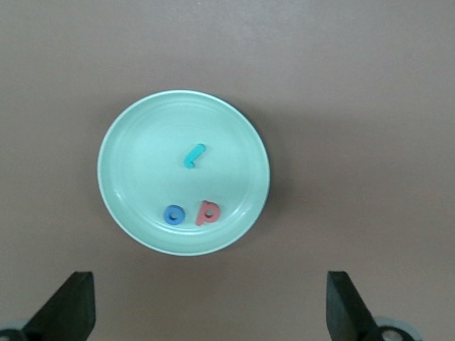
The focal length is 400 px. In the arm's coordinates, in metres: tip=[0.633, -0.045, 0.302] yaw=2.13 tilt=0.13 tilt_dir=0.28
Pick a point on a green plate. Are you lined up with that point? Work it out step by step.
Green plate: at (183, 149)
Where the gripper would land: (237, 130)
Gap right in the image ≈ -0.065 m
Gap up in the image ≈ -0.024 m
Image right, in the arm's axes = (cos(yaw), sin(yaw)) = (cos(2.13), sin(2.13)) = (-0.531, 0.848)
Image up, in the arm's axes = (-sin(yaw), cos(yaw)) = (-0.848, -0.531)
Move = gap right * image right + gap up * image up = -0.065 * (-0.531, 0.848) + (-0.024) * (-0.848, -0.531) = (0.055, -0.042) m
Goal = tip + move = (0.633, -0.045) + (0.055, -0.042) = (0.688, -0.087) m
Length of the move = sqrt(0.055^2 + (-0.042)^2) = 0.069 m
Lined up (within 0.02 m)? 0.069 >= 0.02, so no
